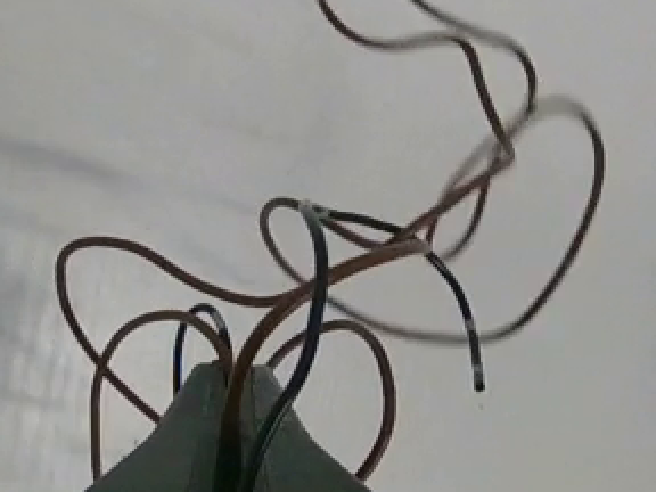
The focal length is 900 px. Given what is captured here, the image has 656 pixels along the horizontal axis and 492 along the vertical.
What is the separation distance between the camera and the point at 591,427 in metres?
0.32

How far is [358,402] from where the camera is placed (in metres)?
0.25

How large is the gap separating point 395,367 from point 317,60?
0.295ft

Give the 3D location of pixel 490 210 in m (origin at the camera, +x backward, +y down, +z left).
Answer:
(-0.282, -0.011, -0.049)

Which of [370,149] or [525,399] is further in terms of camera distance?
[525,399]

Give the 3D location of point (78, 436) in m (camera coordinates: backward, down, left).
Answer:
(-0.204, 0.045, 0.059)

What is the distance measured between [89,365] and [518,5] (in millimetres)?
173

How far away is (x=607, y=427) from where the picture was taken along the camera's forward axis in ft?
1.05

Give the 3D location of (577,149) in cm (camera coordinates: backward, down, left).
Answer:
(-30.4, -3.2, -8.1)

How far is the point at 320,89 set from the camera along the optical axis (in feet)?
0.79

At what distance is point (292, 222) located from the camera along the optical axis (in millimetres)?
238

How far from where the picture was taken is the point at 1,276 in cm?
19.2

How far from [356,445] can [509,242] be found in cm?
8.2

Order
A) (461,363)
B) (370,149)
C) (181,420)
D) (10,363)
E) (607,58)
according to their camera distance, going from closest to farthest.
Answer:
(181,420) < (10,363) < (370,149) < (461,363) < (607,58)

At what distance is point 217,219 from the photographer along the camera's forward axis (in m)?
0.23

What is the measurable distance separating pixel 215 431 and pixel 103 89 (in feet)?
0.39

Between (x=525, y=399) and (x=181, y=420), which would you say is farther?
(x=525, y=399)

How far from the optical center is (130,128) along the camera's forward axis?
0.688 ft

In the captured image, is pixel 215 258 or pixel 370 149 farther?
pixel 370 149

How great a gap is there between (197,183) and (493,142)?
0.339 feet

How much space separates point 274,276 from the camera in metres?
0.23

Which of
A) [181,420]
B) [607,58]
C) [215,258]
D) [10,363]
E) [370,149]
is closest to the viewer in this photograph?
[181,420]
